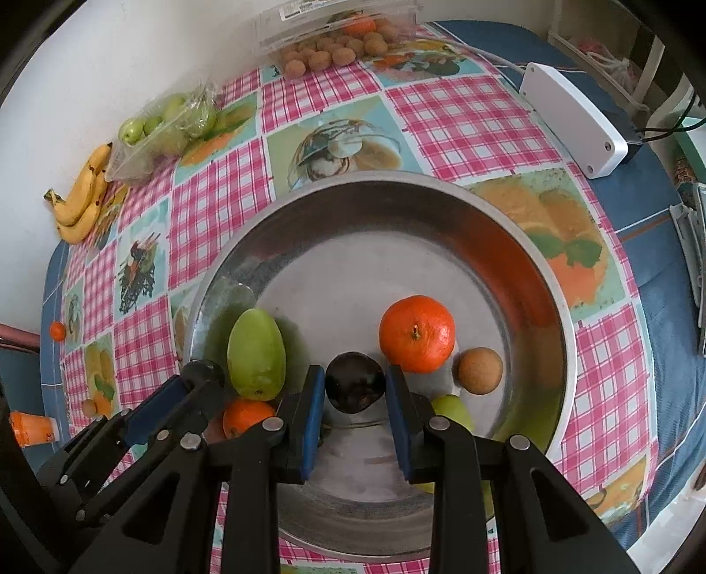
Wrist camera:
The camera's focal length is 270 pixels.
**Which is nearest the camera out of the big tangerine seen at (417,334) and the long green fruit seen at (256,353)?
1) the long green fruit 2) the big tangerine**
2

**depth check: the small brown round fruit seen at (480,370) beyond the point at (334,343)?
1) No 2) Yes**
1

**How far is the point at (540,343) from where the picture was taken?
1) 5 in 2) 3 in**
1

**What's the distance from my viewpoint to the point at (442,170)?
1) 13 in 2) 7 in**
2

**what is distance between the big tangerine seen at (417,334) and the long green fruit seen at (256,353)
1) 6 in 2) 3 in**
2

**How far off is the point at (334,343) from the small brown round fruit seen at (480,370) (inches)? Round it.**
3 in

